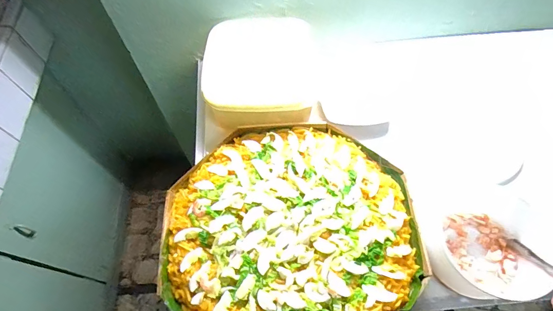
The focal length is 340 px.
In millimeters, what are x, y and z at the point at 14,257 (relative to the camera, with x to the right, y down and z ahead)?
(-603, 236, 778)

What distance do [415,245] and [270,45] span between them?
0.459 metres

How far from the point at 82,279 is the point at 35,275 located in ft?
0.629

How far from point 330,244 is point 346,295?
77 millimetres

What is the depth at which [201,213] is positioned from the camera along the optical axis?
1.809 ft

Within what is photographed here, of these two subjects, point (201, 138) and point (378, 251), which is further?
point (201, 138)

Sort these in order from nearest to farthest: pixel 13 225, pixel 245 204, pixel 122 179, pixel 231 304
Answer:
pixel 231 304 < pixel 245 204 < pixel 13 225 < pixel 122 179

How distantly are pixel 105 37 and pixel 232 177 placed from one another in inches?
29.32

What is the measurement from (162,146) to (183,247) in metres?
0.932

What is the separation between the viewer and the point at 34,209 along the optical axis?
799 millimetres

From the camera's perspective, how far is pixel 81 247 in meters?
1.012

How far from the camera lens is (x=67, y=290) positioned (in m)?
0.978

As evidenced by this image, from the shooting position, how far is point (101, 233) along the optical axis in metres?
1.088

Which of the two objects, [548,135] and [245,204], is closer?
[245,204]

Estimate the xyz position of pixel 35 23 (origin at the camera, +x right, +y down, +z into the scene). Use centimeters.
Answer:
(-56.9, -31.2, 79.7)

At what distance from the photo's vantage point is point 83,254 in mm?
1020

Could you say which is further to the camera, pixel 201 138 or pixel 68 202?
pixel 68 202

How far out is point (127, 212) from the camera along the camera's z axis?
1310 mm

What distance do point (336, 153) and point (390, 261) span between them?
20.2 centimetres

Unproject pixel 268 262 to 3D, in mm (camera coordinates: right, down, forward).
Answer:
(-13, 164, 516)

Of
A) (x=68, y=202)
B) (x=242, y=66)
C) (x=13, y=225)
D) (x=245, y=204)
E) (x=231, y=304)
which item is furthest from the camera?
(x=68, y=202)

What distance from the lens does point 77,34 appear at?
3.046 feet

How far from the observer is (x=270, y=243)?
0.533 meters
